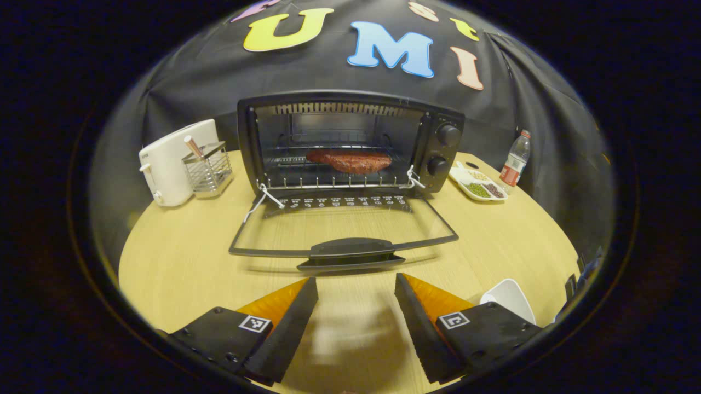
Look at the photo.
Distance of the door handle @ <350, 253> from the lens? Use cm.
Approx. 18 cm.
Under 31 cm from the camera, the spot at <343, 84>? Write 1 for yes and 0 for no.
0
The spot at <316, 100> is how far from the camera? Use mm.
Approx. 190 mm.
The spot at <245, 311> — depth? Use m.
Approx. 0.07 m.
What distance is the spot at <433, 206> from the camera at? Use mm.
Approx. 328 mm.
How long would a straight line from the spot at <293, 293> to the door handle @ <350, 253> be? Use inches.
Approx. 3 in.
